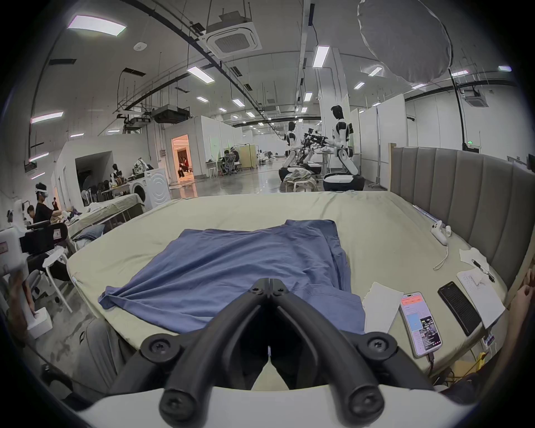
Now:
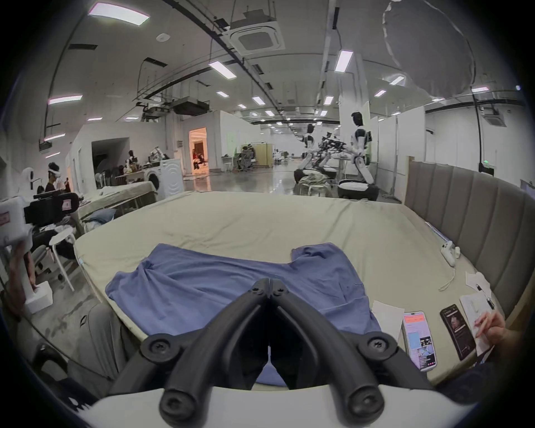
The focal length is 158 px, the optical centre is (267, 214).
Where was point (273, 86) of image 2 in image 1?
[252, 87]
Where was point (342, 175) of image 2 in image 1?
[326, 169]
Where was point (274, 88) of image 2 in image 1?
[253, 89]
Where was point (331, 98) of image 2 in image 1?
[310, 94]
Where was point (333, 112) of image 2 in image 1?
[313, 108]
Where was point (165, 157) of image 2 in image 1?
[149, 167]
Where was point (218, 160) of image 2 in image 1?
[202, 166]
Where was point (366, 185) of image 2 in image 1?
[351, 176]
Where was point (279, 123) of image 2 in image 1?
[261, 123]
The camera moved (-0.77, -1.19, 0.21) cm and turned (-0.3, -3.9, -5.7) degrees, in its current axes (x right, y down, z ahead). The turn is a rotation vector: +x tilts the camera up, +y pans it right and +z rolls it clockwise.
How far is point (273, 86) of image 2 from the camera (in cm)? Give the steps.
Match in image 1: (252, 87)
Lens distortion: too large to triangulate
Estimated depth ≈ 695.7 cm
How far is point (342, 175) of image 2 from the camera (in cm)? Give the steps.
Match in image 1: (326, 169)
Lens distortion: too large to triangulate
Estimated depth ≈ 439.2 cm
